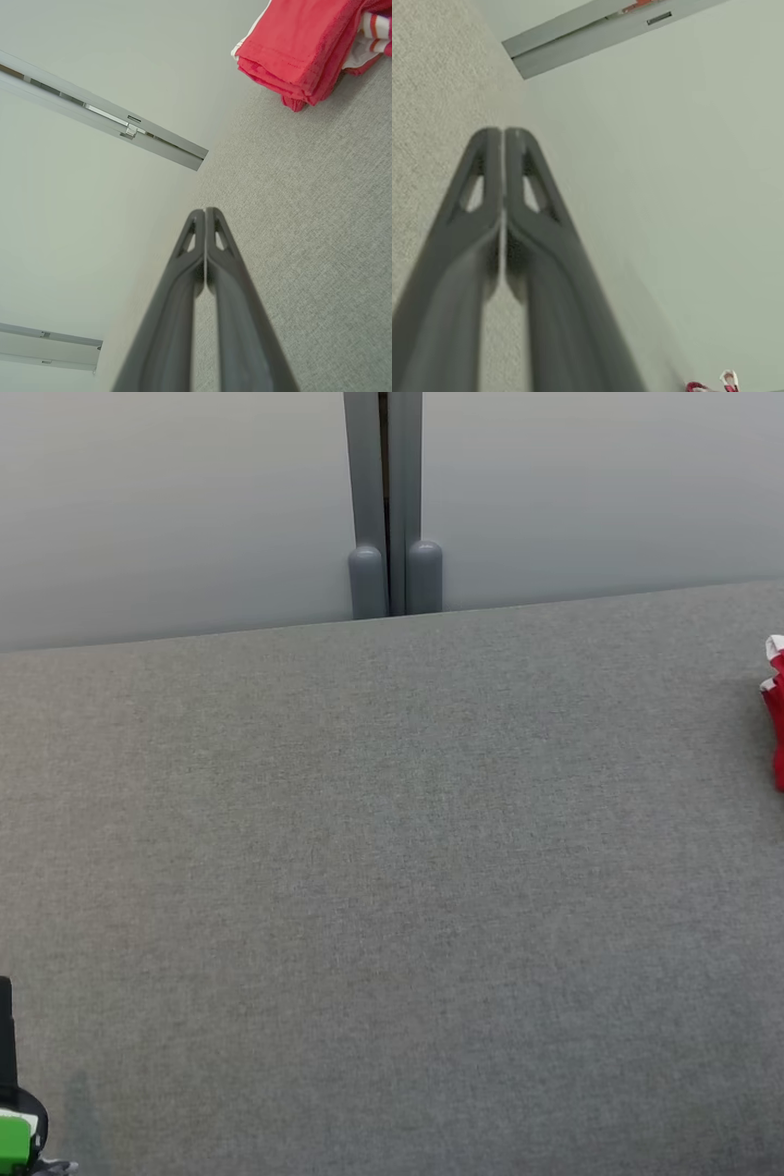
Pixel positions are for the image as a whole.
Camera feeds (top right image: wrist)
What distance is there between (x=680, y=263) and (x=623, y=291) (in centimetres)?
53.4

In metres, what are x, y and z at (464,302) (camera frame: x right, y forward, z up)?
(-0.016, 0.067, -0.014)

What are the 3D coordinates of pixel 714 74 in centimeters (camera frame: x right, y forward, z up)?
(18.6, 80.5, 18.4)

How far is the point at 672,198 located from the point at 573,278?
906 millimetres

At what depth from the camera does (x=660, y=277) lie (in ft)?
3.616

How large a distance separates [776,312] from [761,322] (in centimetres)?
3.9

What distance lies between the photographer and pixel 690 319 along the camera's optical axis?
1189 millimetres

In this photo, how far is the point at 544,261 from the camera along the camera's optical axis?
7.3 cm

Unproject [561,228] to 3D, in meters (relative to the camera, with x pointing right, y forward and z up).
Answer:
(-0.004, 0.079, -0.005)

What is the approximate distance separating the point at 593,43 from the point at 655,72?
10.6 cm

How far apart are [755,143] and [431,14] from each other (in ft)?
2.219

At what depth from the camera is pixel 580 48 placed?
777 millimetres

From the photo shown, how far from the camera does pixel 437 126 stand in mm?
284

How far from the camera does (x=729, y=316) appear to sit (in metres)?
1.179

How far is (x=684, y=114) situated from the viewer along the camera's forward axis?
0.851 m

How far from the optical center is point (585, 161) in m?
0.911

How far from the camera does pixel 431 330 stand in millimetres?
61

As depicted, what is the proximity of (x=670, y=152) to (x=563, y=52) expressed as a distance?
0.253 meters
